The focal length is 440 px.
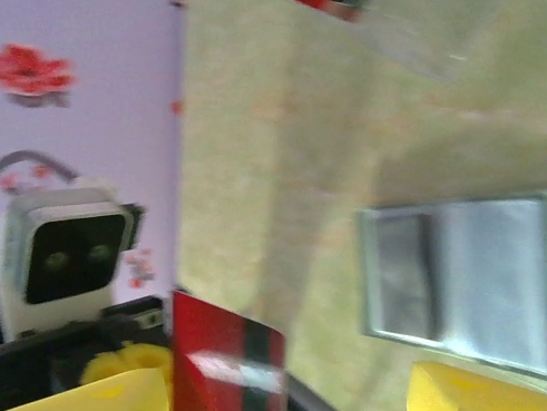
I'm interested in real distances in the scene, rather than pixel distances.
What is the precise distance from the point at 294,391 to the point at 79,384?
324mm

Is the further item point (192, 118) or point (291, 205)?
point (192, 118)

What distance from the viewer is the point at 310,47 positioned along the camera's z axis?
417mm

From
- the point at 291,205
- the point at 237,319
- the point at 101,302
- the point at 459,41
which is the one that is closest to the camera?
the point at 237,319

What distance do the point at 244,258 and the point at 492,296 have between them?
328 mm

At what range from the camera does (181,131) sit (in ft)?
2.366

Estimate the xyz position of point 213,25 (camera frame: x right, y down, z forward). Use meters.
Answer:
(-0.083, -0.250, 0.607)

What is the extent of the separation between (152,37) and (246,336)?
2.249 feet

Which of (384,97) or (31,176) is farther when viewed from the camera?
(31,176)

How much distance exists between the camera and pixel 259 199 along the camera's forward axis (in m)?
0.504

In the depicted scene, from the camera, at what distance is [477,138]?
0.270 metres

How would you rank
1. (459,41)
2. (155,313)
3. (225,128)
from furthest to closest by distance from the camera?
1. (225,128)
2. (459,41)
3. (155,313)

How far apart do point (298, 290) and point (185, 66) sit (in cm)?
43.6

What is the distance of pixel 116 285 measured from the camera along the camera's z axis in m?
0.726

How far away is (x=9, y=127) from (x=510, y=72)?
2.093 ft

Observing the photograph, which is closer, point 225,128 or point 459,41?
point 459,41

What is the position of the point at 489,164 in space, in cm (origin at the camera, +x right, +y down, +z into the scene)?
(13.2, -2.5, 26.3)

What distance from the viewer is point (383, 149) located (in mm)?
337

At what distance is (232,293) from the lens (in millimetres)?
569

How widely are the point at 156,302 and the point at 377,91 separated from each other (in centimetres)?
22.9

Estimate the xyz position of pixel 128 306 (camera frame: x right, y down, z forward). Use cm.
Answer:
(-7.6, 5.3, 22.8)

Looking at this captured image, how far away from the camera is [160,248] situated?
758 mm

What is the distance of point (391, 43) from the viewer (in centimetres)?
33.0
